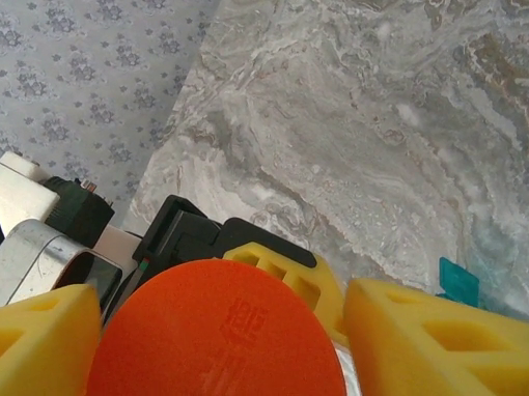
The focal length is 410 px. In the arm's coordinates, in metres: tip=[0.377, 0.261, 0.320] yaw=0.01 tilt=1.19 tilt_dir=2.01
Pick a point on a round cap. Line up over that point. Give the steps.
Round cap: pixel (214, 328)
Going straight down, the gripper lands at: (221, 300)
Offset right in the image: about 0.008 m
Offset up in the image: about -0.008 m
Image right, in the arm's axes = (cos(yaw), sin(yaw)) = (cos(0.01), sin(0.01)) = (1.000, 0.010)
Image up, in the arm's axes = (-sin(yaw), cos(yaw)) = (-0.010, 1.000)
Move = offset right * image right + offset up * image up = 0.008 * (1.000, 0.010) + (-0.008) * (-0.010, 1.000) = (0.008, -0.008) m
Target = tip + move = (0.377, 0.261) + (0.008, -0.008) = (0.385, 0.253) m
Length of the move = sqrt(0.008^2 + (-0.008)^2) = 0.011 m
Lined up before the move (within 0.02 m)? 0.011 < 0.02, so yes
